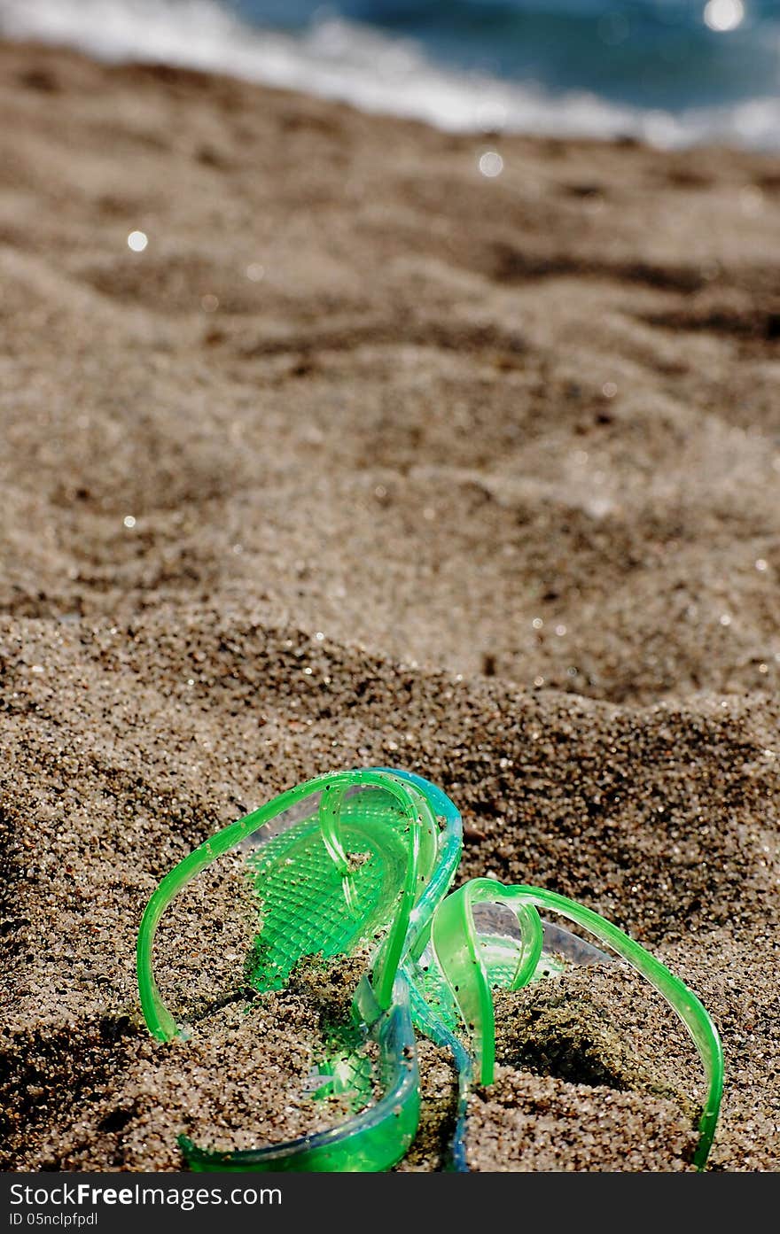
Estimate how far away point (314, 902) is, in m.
0.99
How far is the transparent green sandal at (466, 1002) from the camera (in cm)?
96.9
